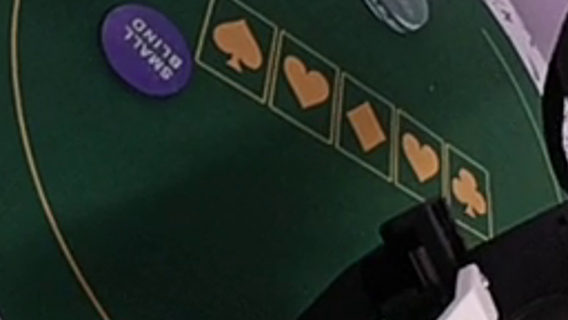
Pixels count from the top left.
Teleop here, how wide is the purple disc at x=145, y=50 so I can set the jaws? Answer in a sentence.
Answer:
Edge to edge, the purple disc at x=145, y=50 spans 0.047 metres.
